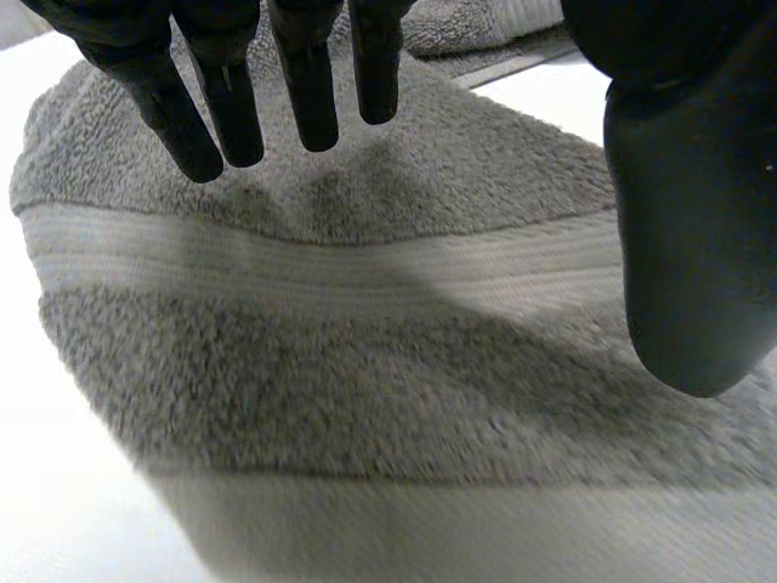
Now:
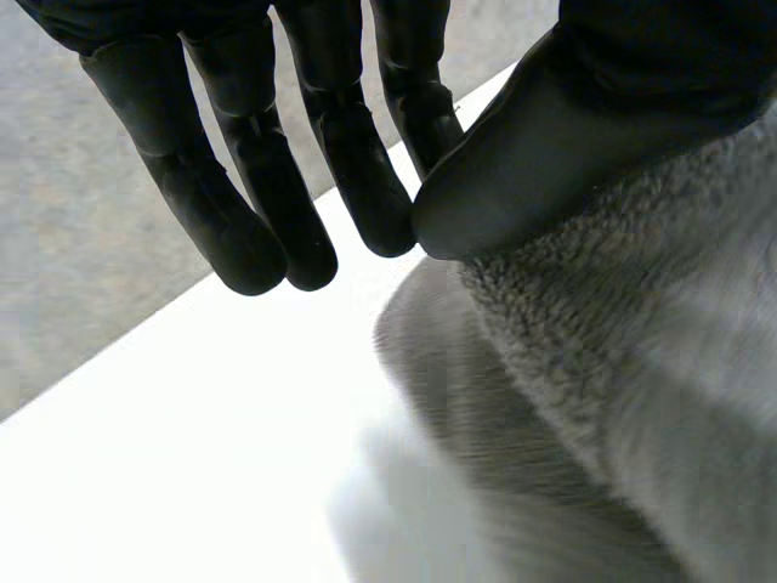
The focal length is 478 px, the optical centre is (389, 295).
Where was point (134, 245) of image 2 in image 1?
out of view
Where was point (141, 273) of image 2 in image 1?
out of view
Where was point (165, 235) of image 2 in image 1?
out of view
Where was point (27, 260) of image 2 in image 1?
out of view
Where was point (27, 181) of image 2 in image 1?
out of view
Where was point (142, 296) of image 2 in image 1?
out of view
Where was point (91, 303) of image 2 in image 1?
out of view
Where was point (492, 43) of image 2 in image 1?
out of view
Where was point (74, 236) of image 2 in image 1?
out of view
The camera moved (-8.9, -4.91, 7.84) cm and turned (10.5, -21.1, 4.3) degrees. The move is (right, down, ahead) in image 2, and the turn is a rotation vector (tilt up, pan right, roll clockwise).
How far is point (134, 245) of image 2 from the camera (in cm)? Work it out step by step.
Match in image 1: out of view, so can't triangulate
Depth by eye ≈ 63.7 cm
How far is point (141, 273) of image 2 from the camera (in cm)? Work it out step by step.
Match in image 1: out of view, so can't triangulate
Depth by eye ≈ 65.0 cm
